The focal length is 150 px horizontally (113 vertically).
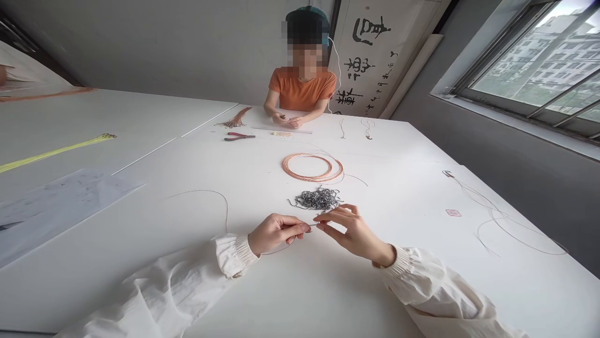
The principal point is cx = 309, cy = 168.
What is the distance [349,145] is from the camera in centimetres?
68.7

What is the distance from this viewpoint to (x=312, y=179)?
1.569 feet

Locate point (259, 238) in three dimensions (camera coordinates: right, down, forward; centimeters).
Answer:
(-8.5, 15.8, 25.3)

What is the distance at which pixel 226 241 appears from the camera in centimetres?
25.0

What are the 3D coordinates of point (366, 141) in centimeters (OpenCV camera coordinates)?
(28.7, -18.0, 74.5)

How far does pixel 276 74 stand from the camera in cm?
80.3

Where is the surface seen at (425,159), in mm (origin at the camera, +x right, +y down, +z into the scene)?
(524, -56, 669)

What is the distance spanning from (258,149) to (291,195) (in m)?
0.303

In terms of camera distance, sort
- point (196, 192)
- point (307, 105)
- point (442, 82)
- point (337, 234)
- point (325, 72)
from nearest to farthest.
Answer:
point (337, 234) < point (196, 192) < point (325, 72) < point (307, 105) < point (442, 82)

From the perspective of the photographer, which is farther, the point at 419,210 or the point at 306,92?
the point at 306,92

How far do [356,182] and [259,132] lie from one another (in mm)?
532

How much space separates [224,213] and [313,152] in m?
0.405

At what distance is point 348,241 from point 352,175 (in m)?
0.310

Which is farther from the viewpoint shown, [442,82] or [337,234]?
[442,82]

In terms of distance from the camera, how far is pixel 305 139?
0.690m

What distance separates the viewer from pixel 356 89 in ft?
5.169

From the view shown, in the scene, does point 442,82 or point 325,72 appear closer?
point 325,72

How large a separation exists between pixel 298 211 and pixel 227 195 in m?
0.200

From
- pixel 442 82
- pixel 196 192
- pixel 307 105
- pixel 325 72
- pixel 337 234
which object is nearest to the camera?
pixel 337 234

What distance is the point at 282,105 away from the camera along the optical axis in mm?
998

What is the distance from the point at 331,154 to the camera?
0.603 meters

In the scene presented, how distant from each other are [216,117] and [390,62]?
1.564 meters

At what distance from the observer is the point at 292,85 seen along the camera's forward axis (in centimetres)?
85.0
